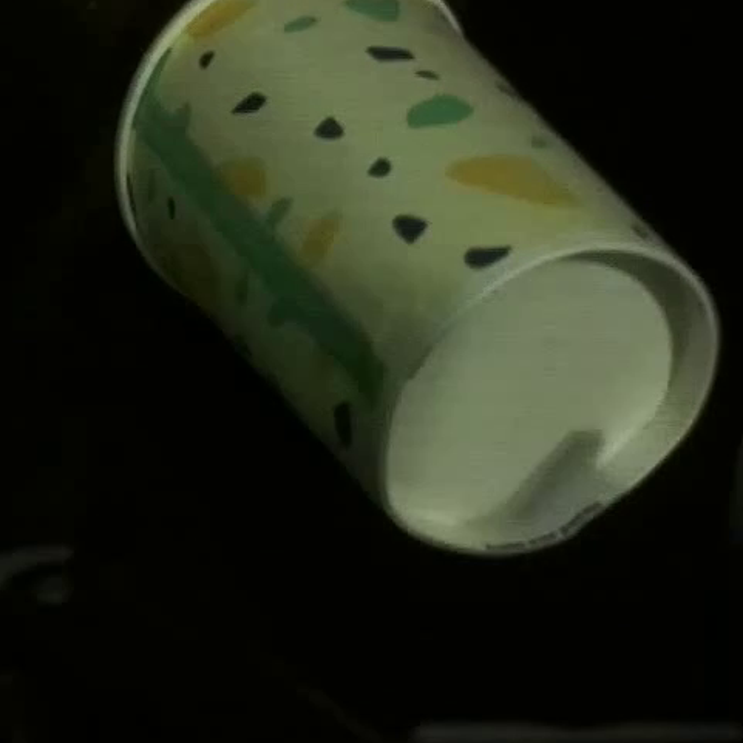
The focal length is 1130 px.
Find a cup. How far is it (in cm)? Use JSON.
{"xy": [368, 212], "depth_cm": 18.0}
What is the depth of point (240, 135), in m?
0.206
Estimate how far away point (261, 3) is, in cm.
22.2
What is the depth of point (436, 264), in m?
0.169
